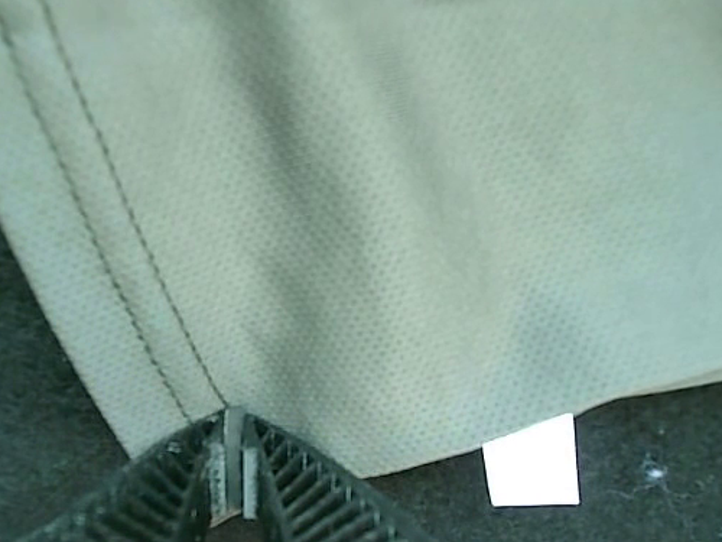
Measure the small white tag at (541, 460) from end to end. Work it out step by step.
True size ≈ 2.1 cm
Edges: (485, 464), (576, 458)
Size in pixels = √((576 − 485)² + (464 − 458)²) = 91 px
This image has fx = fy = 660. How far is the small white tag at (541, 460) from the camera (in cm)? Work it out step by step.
Depth = focal length × true size ÷ size in pixels = 660 × 2.1 ÷ 91 = 15.2 cm
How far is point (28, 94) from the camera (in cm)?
13.3
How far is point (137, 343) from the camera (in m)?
0.14
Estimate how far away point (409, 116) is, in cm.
14.2
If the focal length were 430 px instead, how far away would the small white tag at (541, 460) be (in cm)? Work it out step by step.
Depth = focal length × true size ÷ size in pixels = 430 × 2.1 ÷ 91 = 9.9 cm
